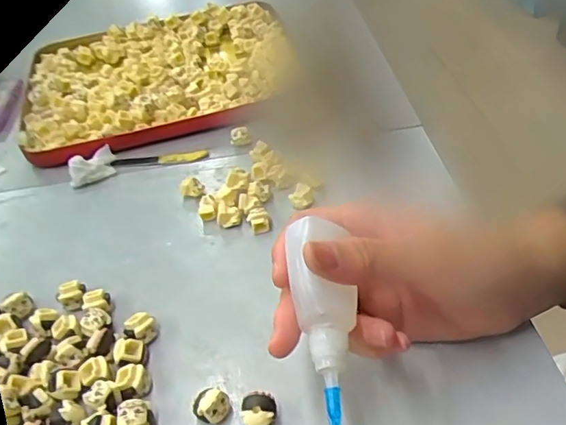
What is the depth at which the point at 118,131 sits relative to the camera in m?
0.428

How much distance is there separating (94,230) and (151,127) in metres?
0.106

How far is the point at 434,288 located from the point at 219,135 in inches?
9.89

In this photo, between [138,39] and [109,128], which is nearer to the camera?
[109,128]

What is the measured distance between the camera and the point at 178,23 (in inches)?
22.35

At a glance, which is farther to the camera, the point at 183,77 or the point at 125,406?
the point at 183,77

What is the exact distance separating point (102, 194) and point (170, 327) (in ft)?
0.463

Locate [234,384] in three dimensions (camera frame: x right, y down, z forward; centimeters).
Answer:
(-2.5, 8.8, 27.3)

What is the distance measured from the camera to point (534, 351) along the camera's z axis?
10.45 inches

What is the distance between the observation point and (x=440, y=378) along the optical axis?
262 millimetres

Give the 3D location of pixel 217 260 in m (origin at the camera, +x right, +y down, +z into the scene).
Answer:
(-0.041, 0.030, 0.340)

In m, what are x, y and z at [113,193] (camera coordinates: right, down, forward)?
(-0.124, -0.014, 0.398)

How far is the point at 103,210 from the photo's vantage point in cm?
38.6

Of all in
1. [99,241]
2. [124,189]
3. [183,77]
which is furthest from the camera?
[183,77]

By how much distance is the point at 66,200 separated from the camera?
1.306ft

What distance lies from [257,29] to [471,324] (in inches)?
15.57

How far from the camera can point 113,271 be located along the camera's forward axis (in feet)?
1.119

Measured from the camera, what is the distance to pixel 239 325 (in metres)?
0.301

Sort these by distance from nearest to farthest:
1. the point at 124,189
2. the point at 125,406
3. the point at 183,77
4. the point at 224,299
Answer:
the point at 125,406
the point at 224,299
the point at 124,189
the point at 183,77

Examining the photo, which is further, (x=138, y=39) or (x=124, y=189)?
(x=138, y=39)

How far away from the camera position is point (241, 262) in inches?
13.13

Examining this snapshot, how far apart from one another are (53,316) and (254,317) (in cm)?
11.3

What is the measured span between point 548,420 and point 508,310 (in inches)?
2.03
